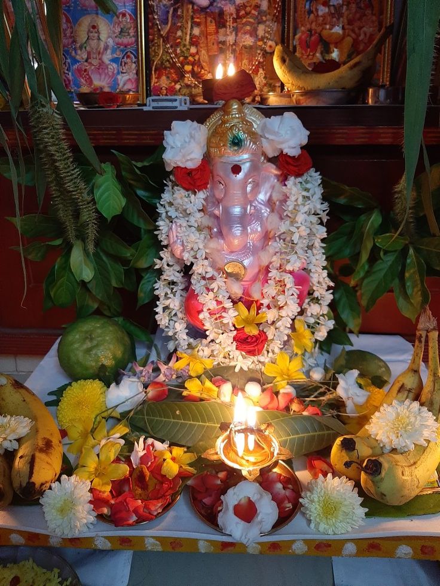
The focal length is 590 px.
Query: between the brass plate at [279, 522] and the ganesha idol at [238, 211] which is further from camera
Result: ganesha idol
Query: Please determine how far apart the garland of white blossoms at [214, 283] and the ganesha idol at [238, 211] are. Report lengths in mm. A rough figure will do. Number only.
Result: 89
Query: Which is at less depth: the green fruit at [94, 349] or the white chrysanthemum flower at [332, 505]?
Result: white chrysanthemum flower
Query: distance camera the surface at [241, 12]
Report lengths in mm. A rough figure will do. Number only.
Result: 825
